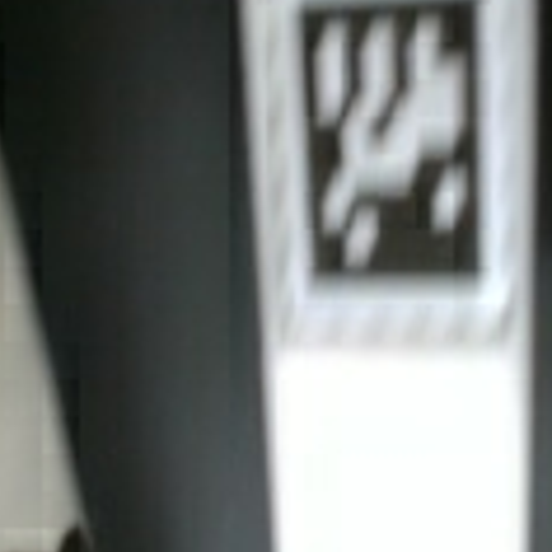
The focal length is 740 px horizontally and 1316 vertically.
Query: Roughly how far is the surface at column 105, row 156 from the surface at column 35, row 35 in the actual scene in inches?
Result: ~0.6 inches
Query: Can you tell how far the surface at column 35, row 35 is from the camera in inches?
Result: ~4.5 inches
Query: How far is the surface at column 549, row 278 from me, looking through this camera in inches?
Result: ~4.3 inches
